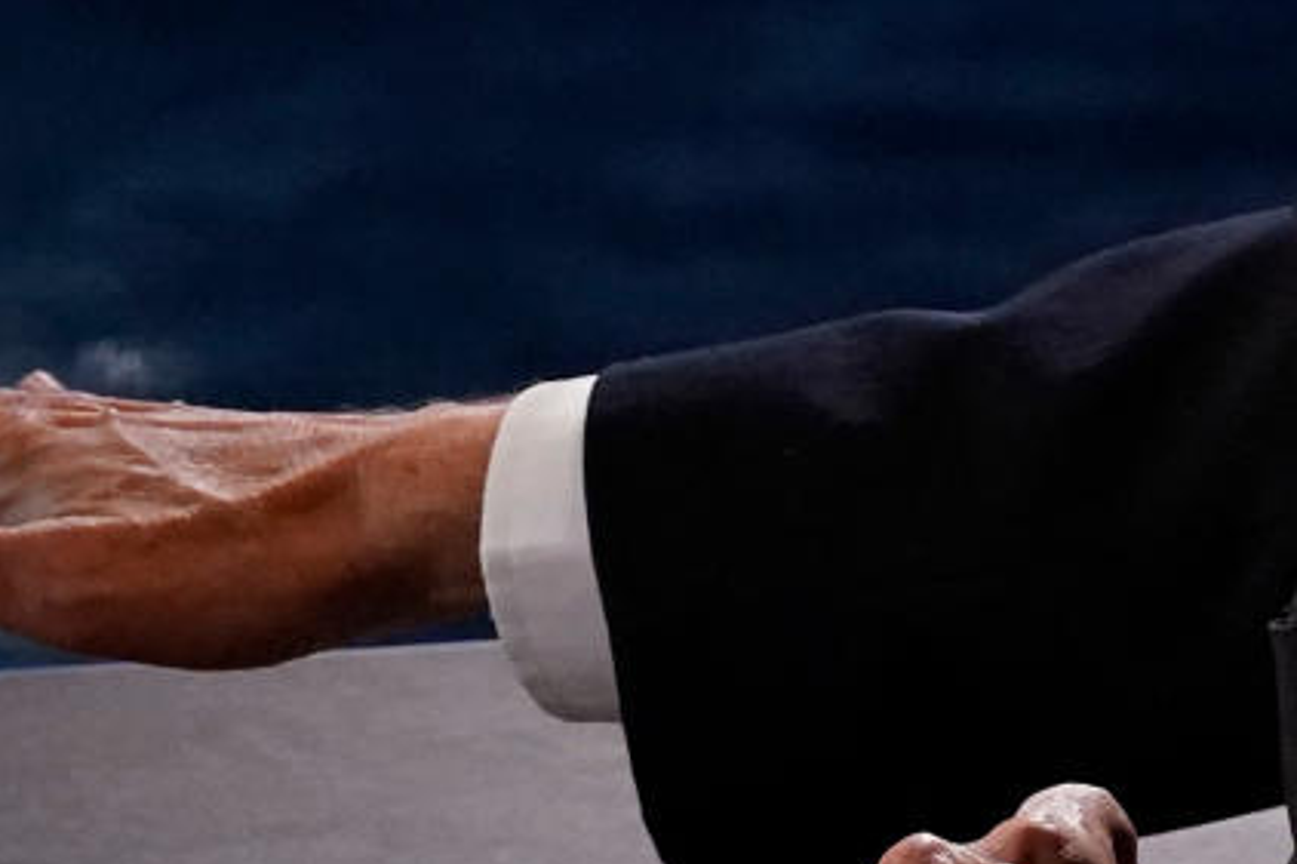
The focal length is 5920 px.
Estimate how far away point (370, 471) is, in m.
1.26
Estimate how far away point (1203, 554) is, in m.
1.17
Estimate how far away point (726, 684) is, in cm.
119.6
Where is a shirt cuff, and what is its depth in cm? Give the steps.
Pixel: (548, 554)
Opposite edges: (530, 388), (567, 717)
Size in pixels = √((567 - 530)² + (717 - 388)²) = 331 px
True size ≈ 6.9 cm
Distance from the camera = focal length × true size / size in pixels = 5920 × 6.9 / 331 = 123.4 cm
